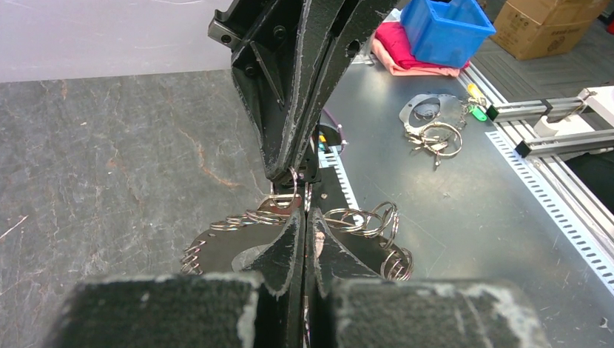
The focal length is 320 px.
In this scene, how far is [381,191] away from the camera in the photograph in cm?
55.8

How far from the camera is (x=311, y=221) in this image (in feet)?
0.42

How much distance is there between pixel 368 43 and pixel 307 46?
724 mm

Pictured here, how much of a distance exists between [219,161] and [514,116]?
2.132 ft

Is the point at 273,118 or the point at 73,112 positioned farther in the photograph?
the point at 73,112

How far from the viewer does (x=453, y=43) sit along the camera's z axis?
0.74 m

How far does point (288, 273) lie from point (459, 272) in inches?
18.71

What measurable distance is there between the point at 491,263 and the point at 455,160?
8.37 inches

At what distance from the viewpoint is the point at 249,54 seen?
0.19 metres

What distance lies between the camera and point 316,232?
0.372 feet

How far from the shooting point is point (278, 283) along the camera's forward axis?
0.233 ft

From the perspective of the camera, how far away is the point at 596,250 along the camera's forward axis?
51.9 cm

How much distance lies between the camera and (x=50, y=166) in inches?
21.06

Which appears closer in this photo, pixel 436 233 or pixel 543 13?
pixel 436 233

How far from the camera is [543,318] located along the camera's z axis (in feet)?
1.45

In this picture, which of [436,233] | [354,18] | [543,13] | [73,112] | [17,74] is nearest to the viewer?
[354,18]

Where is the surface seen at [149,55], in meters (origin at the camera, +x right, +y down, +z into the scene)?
(-0.358, -0.268, 0.725)

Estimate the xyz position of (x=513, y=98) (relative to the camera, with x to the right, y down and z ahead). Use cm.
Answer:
(142.7, -52.3, 217.2)

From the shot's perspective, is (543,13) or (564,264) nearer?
(564,264)

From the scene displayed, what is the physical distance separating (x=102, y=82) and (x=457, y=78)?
827 millimetres

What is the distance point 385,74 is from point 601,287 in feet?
1.90

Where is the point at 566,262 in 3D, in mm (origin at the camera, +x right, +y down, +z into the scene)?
(415, 141, 501)

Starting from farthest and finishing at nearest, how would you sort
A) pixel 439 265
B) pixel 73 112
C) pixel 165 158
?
1. pixel 73 112
2. pixel 165 158
3. pixel 439 265
